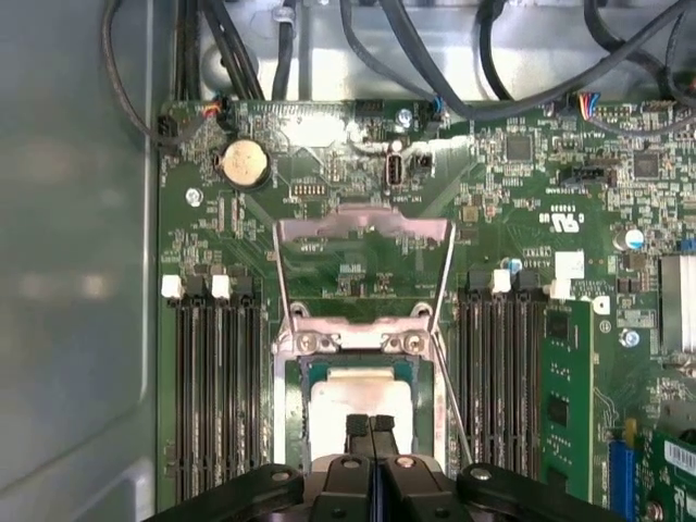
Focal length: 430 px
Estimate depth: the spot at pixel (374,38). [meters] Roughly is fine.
0.21 m
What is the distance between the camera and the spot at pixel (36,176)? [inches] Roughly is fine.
5 in
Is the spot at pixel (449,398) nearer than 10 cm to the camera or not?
no
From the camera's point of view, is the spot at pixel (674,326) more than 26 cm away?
no
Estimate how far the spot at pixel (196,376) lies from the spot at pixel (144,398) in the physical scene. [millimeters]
23 mm
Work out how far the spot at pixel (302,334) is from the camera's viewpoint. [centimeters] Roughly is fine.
19 cm
